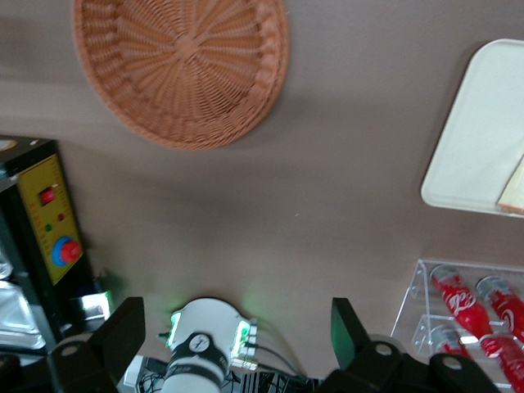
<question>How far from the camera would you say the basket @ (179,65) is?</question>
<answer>483 millimeters from the camera.</answer>
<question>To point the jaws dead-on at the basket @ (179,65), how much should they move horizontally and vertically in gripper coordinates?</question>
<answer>Go 115 millimeters left and 202 millimeters up.</answer>
